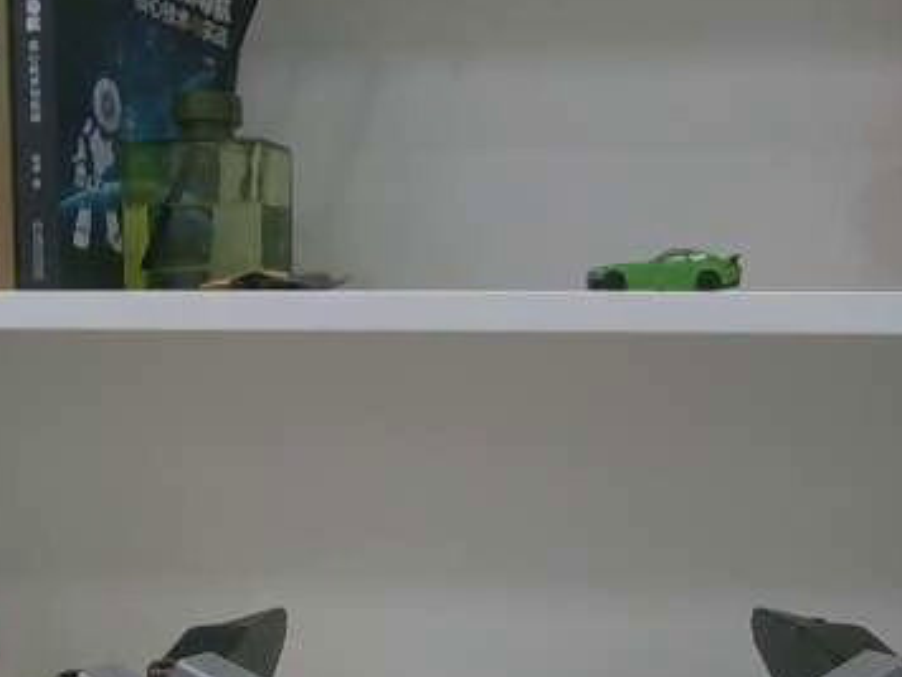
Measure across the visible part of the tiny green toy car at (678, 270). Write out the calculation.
Actual size ≈ 8.0 cm
Edges: (591, 270), (743, 270)
Size in the image = 743 − 591 = 152 px
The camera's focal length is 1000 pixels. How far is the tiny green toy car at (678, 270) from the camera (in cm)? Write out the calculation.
Depth = focal length × actual size ÷ size in the image = 1000 × 8.0 ÷ 152 = 52.6 cm
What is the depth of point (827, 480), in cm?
67.3
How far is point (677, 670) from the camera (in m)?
0.696
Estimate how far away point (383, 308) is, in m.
0.452
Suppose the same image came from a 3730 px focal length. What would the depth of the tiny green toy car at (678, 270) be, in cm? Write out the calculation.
Depth = focal length × actual size ÷ size in the image = 3730 × 8.0 ÷ 152 = 196.3 cm
